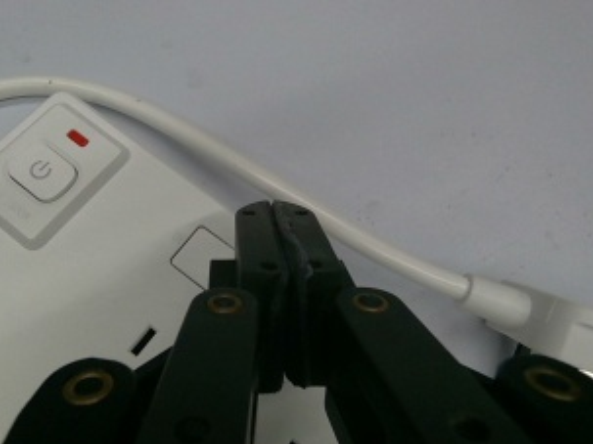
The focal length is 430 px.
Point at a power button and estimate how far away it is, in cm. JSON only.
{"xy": [42, 171], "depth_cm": 11.6}
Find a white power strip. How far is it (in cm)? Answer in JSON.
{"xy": [47, 261], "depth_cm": 11.0}
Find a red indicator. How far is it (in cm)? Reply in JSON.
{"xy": [73, 133], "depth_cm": 12.1}
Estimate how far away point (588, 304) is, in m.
0.139
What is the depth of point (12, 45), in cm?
16.0
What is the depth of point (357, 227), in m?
0.123
